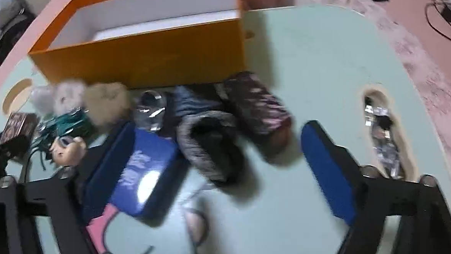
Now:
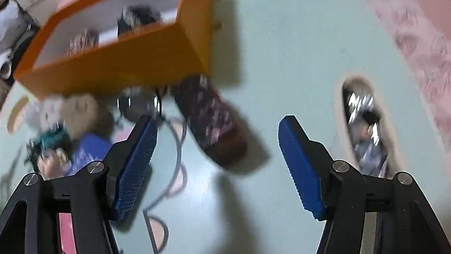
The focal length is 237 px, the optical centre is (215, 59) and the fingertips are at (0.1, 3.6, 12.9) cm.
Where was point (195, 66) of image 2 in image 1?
[240, 65]
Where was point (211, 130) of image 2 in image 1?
[267, 119]
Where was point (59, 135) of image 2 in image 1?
[79, 120]
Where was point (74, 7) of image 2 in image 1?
out of view
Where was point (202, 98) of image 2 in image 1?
[258, 90]
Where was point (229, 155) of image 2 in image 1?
[279, 146]
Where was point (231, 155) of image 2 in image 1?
[281, 146]
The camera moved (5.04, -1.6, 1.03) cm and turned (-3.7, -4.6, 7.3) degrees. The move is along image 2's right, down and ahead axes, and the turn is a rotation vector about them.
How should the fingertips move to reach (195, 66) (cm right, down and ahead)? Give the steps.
In image 1: (240, 65)
Lens distortion: small
Corrected for the turn = (240, 65) rotated by (3.7, 4.6, -7.3) degrees = (259, 45)
Shift in x = 259 - 195 = 64 px
Pixels from centre = 259 - 215 = 44 px
Depth = (focal length * move right - pixels from centre * move ahead) / shift = (237 * 5.04 - 44 * 1.03) / 64 = (1194.48 - 45.32) / 64 = 1149.16 / 64 = 18.0 cm
Right of the camera = (x - centre x) * depth / focal length = (195 - 215) * 18.0 / 237 = -1.5 cm
Down from the camera = (y - centre y) * depth / focal length = (66 - 59) * 18.0 / 237 = 0.5 cm
From the fingertips = (right, down, depth) - fingertips = (-1.5, 0.5, 18.0) - (0.1, 3.6, 12.9) = (-1.6, -3.1, 5.1) cm
Between the fingers? no
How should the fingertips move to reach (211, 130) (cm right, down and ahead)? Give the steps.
In image 1: (267, 119)
Lens distortion: small
Corrected for the turn = (267, 119) rotated by (3.7, 4.6, -7.3) degrees = (293, 96)
Shift in x = 293 - 211 = 82 px
Pixels from centre = 293 - 215 = 78 px
Depth = (focal length * move right - pixels from centre * move ahead) / shift = (237 * 5.04 - 78 * 1.03) / 82 = (1194.48 - 80.34) / 82 = 1114.14 / 82 = 13.6 cm
Right of the camera = (x - centre x) * depth / focal length = (211 - 215) * 13.6 / 237 = -0.2 cm
Down from the camera = (y - centre y) * depth / focal length = (130 - 59) * 13.6 / 237 = 4.1 cm
From the fingertips = (right, down, depth) - fingertips = (-0.2, 4.1, 13.6) - (0.1, 3.6, 12.9) = (-0.3, 0.5, 0.7) cm
Between the fingers? yes
